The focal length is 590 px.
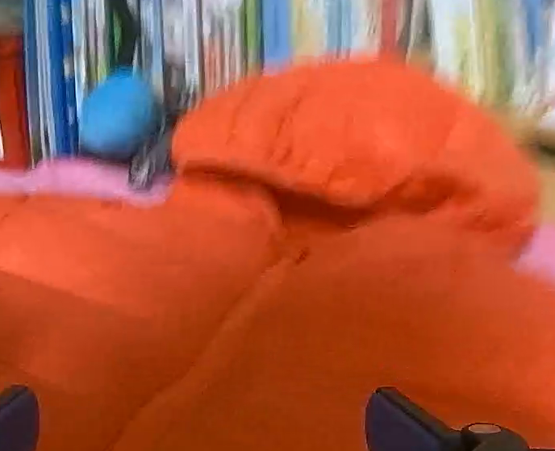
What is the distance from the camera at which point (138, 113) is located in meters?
0.504

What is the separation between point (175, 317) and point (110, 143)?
0.275m

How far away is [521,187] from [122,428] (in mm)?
285

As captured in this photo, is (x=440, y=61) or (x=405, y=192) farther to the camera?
(x=440, y=61)

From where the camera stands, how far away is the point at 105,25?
51.8 cm

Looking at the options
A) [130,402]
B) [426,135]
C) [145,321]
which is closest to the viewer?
[130,402]

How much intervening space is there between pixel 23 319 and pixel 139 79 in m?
0.301

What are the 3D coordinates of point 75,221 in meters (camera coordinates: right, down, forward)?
(-0.117, -0.003, 0.337)

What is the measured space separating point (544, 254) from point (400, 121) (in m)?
0.144

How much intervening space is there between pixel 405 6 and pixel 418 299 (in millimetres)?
268

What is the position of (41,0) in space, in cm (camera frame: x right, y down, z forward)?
(-21.6, -21.5, 51.0)

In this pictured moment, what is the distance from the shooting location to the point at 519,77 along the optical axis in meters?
0.478

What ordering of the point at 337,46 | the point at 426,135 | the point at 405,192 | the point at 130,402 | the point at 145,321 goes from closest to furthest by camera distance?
the point at 130,402 → the point at 145,321 → the point at 405,192 → the point at 426,135 → the point at 337,46

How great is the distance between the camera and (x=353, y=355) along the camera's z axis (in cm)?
24.9

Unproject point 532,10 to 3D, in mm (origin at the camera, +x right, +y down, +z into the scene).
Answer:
(218, -180, 454)

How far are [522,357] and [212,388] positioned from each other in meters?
0.130

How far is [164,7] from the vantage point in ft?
1.694

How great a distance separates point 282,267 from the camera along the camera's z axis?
1.070 ft

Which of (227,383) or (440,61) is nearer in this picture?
(227,383)

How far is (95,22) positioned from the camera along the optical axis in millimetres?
518

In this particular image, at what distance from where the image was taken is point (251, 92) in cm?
43.6

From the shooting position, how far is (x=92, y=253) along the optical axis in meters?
0.311

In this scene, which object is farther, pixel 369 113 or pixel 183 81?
pixel 183 81
